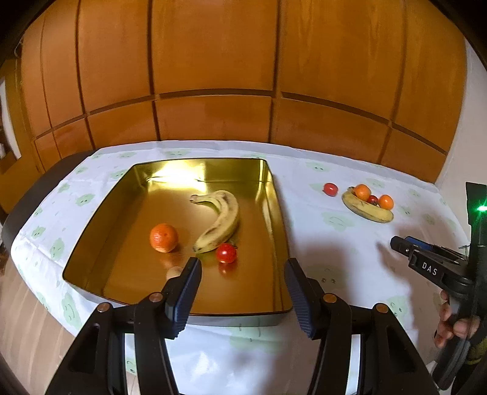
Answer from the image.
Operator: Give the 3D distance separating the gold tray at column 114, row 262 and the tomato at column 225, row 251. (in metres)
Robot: 0.172 metres.
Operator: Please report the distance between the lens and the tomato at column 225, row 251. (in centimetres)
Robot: 22.2 centimetres.
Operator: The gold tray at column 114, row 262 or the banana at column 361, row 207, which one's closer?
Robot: The gold tray.
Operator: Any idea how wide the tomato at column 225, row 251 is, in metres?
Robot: 0.025 metres.
